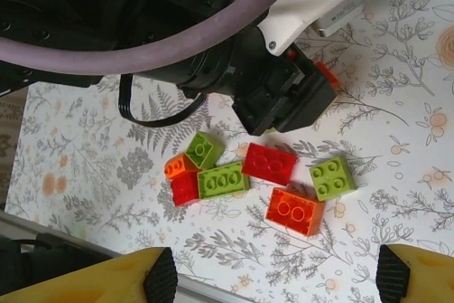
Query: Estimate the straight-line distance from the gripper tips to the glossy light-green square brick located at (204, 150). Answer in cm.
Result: Approximately 31.3 centimetres.
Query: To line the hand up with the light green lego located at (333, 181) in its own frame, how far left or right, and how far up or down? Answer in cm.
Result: 5.4 centimetres to the right / 10.3 centimetres down.
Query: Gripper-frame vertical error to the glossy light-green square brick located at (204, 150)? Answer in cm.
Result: 12.0 centimetres down.
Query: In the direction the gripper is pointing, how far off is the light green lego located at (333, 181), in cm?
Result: Approximately 19.3 centimetres.
